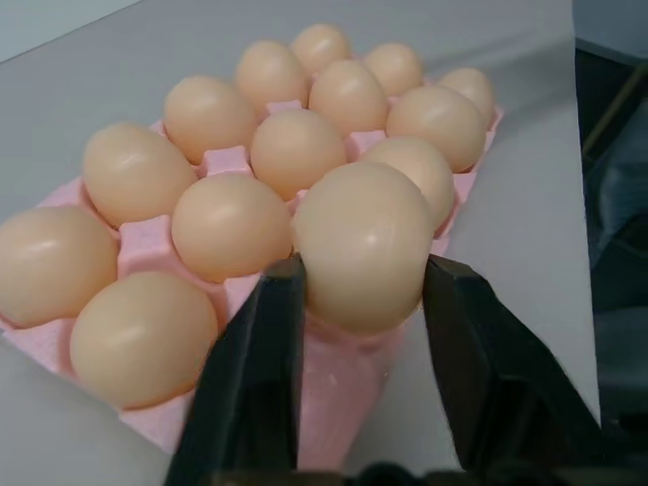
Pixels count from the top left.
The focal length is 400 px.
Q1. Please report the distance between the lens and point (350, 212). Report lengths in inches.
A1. 4.0 in

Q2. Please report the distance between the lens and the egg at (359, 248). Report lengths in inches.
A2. 3.8 in

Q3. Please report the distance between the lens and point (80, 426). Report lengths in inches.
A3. 4.8 in

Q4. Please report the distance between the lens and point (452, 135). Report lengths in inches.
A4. 6.5 in

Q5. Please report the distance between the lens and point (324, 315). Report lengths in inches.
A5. 4.3 in

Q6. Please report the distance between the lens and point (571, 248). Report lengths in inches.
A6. 7.4 in

